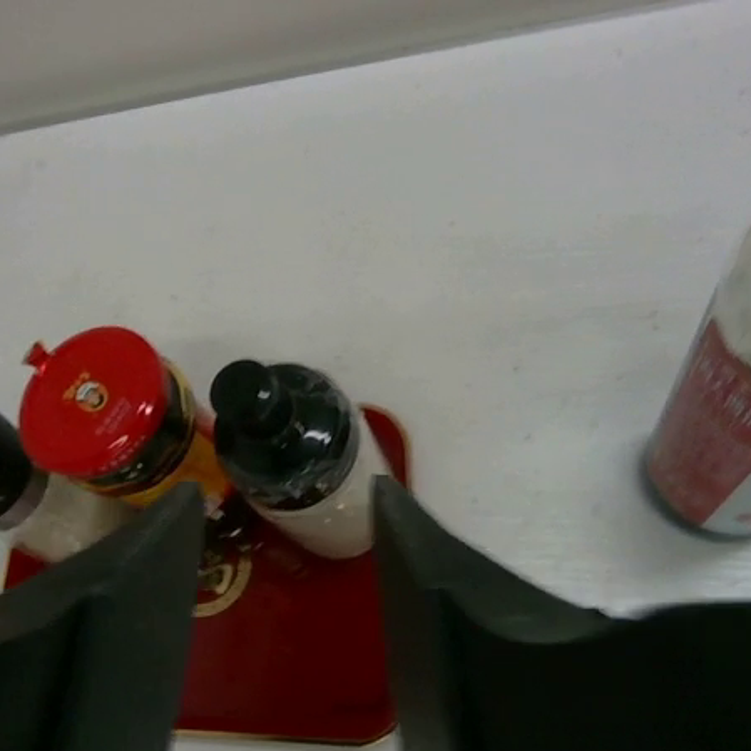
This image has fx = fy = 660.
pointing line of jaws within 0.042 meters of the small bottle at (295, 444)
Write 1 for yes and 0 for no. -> 0
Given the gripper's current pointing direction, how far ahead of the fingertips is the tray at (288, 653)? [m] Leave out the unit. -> 0.04
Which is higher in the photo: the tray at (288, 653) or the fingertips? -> the fingertips
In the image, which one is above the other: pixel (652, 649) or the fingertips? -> the fingertips
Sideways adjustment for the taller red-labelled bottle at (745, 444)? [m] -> right by 0.14
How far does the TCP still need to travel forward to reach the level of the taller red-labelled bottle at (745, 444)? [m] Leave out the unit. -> 0.04
